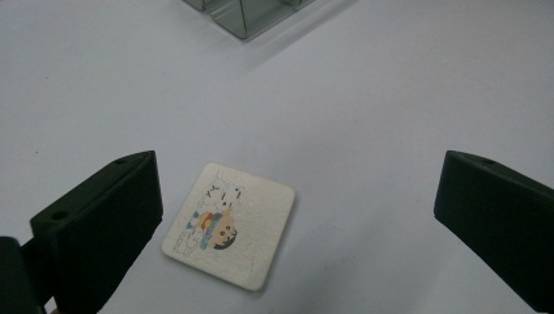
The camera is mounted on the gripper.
(1) The thin square card near column 229, row 226 — depth? [inches] Roughly is fine.
Solution: 6 in
(2) Does the spot at column 154, row 96 fall at a range of less than 6 in from the camera? Reply YES or NO.
Solution: NO
(3) Of the spot at column 107, row 237 and the spot at column 322, row 186, which has the smaller depth?
Solution: the spot at column 107, row 237
(4) What's farther from the viewpoint: the spot at column 307, row 145 or the spot at column 426, row 52?
Solution: the spot at column 426, row 52
(5) How far off is the spot at column 512, row 84 from whoever took this picture? [inches] Roughly is fine.
Solution: 8 in
(6) the camera and the spot at column 331, row 75 less than 20 in apart? Reply YES or NO.
Solution: YES
(7) Report the point-to-point distance between the thin square card near column 229, row 226 and the spot at column 322, row 186. [inches] Roughly is fine.
Solution: 2 in
